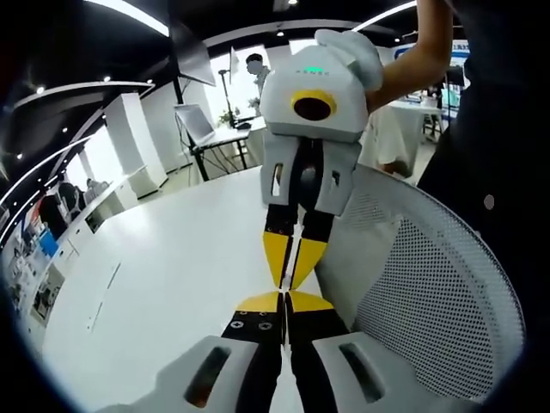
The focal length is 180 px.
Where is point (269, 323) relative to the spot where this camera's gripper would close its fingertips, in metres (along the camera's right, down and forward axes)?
(-0.002, 0.005, -0.050)

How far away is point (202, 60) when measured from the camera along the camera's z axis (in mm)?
712

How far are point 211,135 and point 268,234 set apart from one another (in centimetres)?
104.6

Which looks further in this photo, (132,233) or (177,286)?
(132,233)

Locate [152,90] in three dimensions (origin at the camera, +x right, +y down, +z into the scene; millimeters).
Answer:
(-3445, -3140, 3242)

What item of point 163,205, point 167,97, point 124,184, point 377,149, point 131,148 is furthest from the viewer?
point 167,97

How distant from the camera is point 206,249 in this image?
15.39 inches

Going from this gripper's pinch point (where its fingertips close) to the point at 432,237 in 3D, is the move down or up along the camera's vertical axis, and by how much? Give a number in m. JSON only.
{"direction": "up", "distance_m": 0.021}

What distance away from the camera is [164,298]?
0.284 metres

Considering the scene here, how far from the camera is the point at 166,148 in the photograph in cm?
407.3

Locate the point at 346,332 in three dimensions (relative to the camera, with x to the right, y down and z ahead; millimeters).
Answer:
(30, 56, 63)

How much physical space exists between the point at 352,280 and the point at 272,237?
155 millimetres

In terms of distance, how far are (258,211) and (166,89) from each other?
5173 mm

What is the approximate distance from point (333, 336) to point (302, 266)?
88 mm

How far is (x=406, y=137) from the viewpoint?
740mm

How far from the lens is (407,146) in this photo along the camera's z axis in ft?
2.511

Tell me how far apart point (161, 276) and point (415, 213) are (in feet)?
1.600

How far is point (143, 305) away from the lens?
10.55 inches

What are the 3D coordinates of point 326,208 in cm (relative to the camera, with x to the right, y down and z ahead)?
(3.8, 0.1, 14.4)

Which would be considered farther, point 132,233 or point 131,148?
point 131,148

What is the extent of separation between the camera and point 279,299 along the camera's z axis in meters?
0.098

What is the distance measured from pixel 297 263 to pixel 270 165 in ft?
0.278

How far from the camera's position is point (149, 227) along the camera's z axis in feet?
1.812

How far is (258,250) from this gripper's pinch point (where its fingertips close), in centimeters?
23.9

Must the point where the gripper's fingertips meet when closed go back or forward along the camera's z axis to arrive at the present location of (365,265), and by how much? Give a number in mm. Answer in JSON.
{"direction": "forward", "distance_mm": 92}

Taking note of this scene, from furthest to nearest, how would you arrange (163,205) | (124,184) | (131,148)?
(131,148), (124,184), (163,205)

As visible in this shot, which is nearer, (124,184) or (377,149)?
(377,149)
